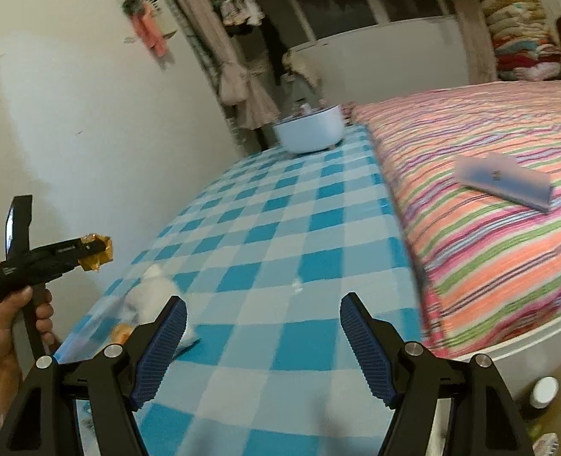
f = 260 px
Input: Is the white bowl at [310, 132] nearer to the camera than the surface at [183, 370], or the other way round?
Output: surface at [183, 370]
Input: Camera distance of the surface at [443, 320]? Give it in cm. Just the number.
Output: 20.9
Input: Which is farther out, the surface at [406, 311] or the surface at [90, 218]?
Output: surface at [90, 218]
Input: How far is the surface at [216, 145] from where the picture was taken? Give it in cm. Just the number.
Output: 145.1
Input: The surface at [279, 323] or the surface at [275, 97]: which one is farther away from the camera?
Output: surface at [275, 97]
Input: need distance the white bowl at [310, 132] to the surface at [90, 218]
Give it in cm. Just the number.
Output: 70.4
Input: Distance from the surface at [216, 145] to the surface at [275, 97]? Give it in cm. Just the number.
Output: 79.0
